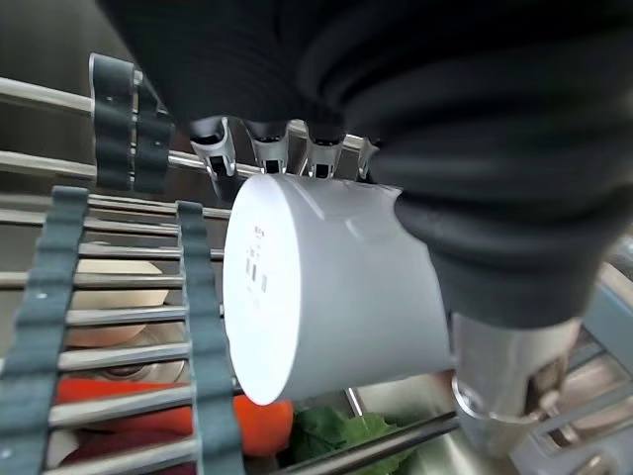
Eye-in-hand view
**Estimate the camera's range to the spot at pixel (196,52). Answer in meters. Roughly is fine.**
0.06 meters.

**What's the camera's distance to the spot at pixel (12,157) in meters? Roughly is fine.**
0.13 meters.

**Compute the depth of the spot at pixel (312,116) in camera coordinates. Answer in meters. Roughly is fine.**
0.08 meters.

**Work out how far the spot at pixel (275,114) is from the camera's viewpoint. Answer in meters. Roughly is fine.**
0.08 meters.

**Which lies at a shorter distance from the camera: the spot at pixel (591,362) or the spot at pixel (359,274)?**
The spot at pixel (359,274).

